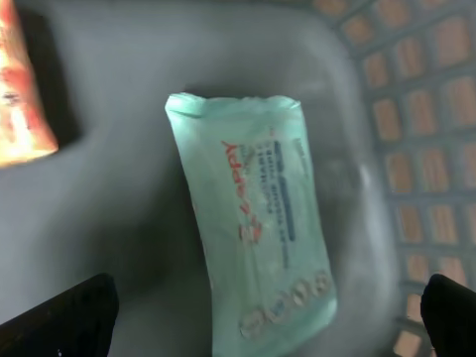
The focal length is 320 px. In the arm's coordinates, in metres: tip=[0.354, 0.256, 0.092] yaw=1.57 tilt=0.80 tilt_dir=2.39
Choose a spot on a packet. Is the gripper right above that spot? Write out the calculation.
Packet: pixel (239, 135)
Going straight down, the gripper lands at: (180, 260)
Gap right in the image ≈ 0.017 m
Gap up in the image ≈ 0.057 m
Image right, in the arm's axes = (cos(yaw), sin(yaw)) = (cos(1.57), sin(1.57)) = (0.001, 1.000)
Image up, in the arm's axes = (-sin(yaw), cos(yaw)) = (-1.000, 0.001)
Move = gap right * image right + gap up * image up = 0.017 * (0.001, 1.000) + 0.057 * (-1.000, 0.001) = (-0.057, 0.017) m
Goal = tip + move = (0.354, 0.256) + (-0.057, 0.017) = (0.297, 0.273) m
Distance to move = sqrt((-0.057)^2 + 0.017^2) = 0.059 m
Lined up (within 0.02 m)? 0.059 >= 0.02, so no
